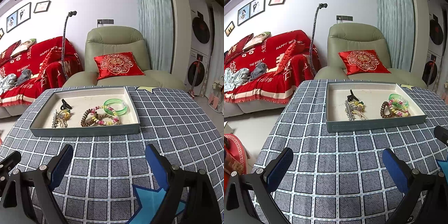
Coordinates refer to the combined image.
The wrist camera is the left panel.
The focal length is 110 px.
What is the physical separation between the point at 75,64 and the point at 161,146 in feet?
4.685

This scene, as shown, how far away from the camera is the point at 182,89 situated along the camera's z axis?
690mm

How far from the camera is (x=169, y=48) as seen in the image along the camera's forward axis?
2.867ft

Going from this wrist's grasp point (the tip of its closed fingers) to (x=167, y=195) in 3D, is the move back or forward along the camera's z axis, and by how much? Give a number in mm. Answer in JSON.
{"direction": "back", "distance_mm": 84}

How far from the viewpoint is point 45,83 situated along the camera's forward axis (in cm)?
79.1

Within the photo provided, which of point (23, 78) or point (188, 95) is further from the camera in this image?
point (23, 78)

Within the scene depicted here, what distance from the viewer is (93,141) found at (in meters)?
0.236

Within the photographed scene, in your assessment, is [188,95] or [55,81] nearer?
[188,95]

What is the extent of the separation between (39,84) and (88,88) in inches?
31.08

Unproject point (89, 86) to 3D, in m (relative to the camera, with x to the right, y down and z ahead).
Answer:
(-0.102, -0.119, 0.482)

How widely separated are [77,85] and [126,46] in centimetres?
82.6

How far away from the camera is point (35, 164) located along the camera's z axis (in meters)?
0.173

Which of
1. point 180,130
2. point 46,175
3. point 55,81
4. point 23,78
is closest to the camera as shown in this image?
point 46,175

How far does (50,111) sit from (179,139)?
409 millimetres

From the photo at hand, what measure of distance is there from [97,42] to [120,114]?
44.95 inches

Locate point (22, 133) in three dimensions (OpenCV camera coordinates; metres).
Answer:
(-0.289, 0.065, 0.248)

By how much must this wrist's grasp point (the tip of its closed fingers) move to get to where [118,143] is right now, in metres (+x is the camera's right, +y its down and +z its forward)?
(0.019, 0.028, 0.103)

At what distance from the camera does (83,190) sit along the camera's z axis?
144 millimetres

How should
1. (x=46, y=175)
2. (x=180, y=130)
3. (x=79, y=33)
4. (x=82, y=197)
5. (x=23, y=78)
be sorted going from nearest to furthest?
(x=46, y=175) < (x=82, y=197) < (x=180, y=130) < (x=23, y=78) < (x=79, y=33)

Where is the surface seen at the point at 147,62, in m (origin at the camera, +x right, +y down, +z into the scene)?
(0.433, -0.614, 1.149)

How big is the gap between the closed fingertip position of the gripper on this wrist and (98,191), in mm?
97

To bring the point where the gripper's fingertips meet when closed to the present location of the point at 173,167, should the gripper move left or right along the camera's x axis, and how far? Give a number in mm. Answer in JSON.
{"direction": "right", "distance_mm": 54}

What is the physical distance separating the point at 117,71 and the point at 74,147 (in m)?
0.779

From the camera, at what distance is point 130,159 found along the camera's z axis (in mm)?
198

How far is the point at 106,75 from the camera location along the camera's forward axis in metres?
0.853

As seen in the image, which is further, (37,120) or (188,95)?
(188,95)

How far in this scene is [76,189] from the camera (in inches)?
5.65
